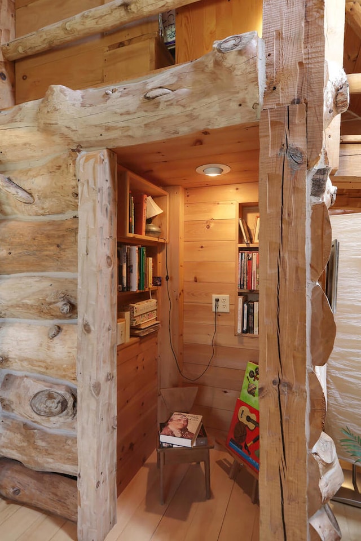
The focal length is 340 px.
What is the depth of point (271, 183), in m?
1.20
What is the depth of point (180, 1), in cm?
145.1
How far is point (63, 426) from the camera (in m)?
1.54
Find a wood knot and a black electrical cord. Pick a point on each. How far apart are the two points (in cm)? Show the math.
Wood knot: at (48, 403), depth ≈ 153.5 cm
Black electrical cord: at (170, 332), depth ≈ 221.1 cm
Difference across the image ≈ 56.4 cm
Depth difference = 221.1 − 153.5 = 67.6 cm
Total distance = √(difference across the image² + depth difference²) = √(56.4² + 67.6²) = 88.0 cm
